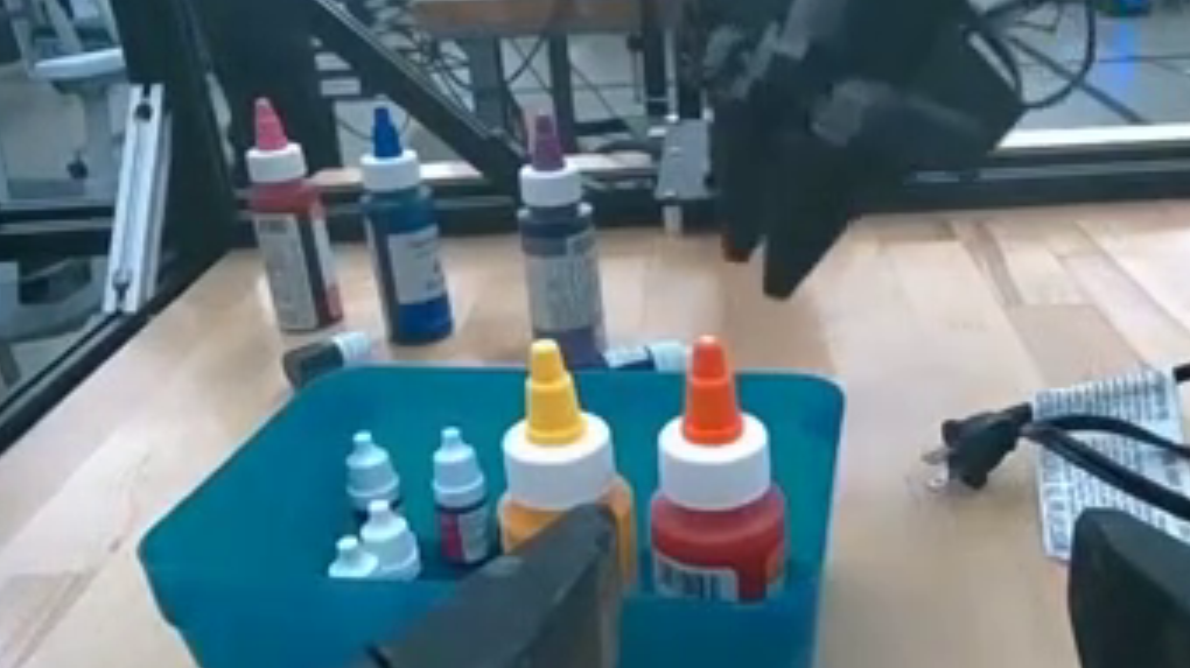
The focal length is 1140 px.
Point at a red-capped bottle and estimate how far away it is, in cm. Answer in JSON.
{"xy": [715, 508], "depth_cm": 27.0}
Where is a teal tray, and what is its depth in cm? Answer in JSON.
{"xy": [271, 624], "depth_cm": 28.3}
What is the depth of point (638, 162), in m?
0.79
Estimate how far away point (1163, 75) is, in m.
3.62
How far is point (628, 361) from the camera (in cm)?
52.8
